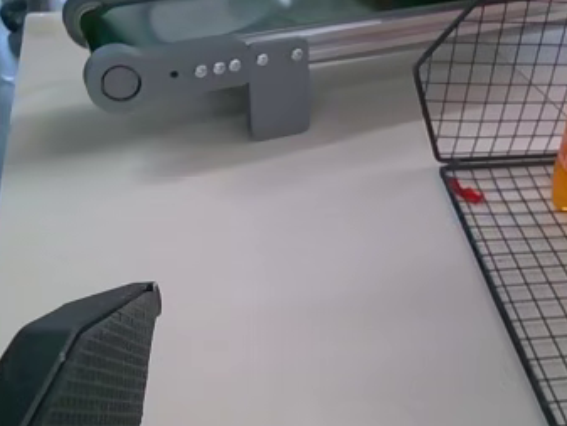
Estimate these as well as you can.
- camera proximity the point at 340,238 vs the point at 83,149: The point at 340,238
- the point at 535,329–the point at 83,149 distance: 32.4 cm
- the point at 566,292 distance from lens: 34.0 cm
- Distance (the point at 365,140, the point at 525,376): 21.7 cm
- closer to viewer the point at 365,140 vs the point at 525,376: The point at 525,376
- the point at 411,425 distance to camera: 28.0 cm
